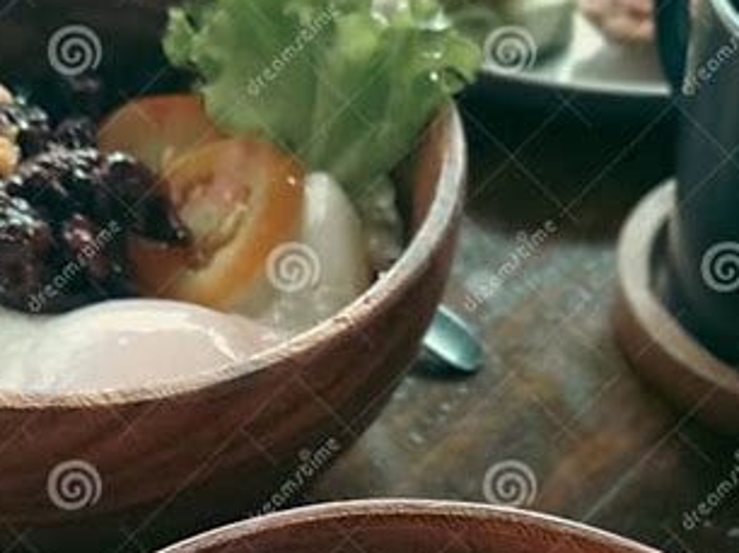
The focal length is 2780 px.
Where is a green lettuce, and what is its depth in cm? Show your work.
Pixel: (319, 49)
Opposite edges: (184, 3), (455, 92)
Apparent span = sqrt((455 - 184)**2 + (92 - 3)**2) = 285 px
True span ~ 5.9 cm
Depth = focal length * true span / apparent span = 2780 * 5.9 / 285 = 57.6 cm
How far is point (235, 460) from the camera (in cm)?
50.4
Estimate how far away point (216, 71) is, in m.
0.581
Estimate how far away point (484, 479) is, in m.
0.578
